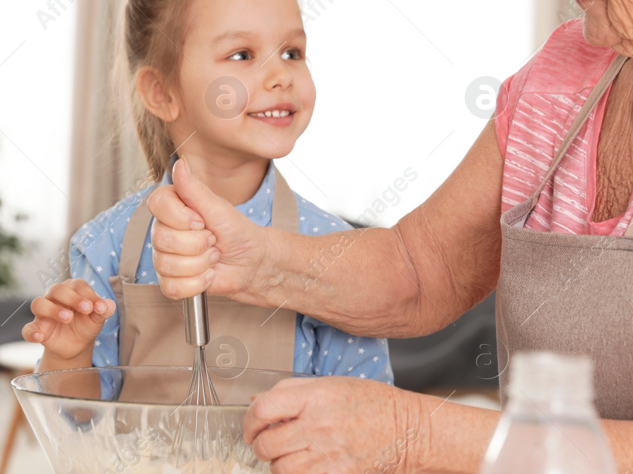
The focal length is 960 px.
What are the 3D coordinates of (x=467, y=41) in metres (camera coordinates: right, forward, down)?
(0.70, 4.44, -0.91)

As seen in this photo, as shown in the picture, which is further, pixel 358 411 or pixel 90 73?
pixel 90 73

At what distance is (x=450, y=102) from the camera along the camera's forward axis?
4367 mm

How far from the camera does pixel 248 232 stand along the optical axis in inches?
46.5

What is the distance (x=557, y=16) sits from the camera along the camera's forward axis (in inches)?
173

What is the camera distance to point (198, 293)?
1.06 m

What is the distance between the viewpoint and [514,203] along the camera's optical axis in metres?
1.19

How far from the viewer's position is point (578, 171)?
3.66ft

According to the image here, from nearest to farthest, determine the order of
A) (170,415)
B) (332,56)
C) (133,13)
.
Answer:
(170,415) < (133,13) < (332,56)

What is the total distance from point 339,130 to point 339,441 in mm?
3705

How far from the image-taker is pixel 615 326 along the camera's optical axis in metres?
0.96

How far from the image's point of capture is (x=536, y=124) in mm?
1196

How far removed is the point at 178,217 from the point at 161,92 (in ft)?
1.93

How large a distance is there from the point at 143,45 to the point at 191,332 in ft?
2.56

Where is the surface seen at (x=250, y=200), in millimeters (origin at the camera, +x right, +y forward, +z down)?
(-102, 1495, -57)

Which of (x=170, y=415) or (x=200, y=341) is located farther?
(x=200, y=341)

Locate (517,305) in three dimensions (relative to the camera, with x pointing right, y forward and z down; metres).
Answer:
(0.22, 1.06, 0.08)

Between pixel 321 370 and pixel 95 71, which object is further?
pixel 95 71

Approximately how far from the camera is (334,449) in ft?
2.77

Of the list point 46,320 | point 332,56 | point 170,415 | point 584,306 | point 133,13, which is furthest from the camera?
point 332,56

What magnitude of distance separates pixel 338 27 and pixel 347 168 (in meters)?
0.66

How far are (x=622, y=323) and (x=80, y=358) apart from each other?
0.74 m

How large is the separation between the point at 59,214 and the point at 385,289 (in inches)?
146
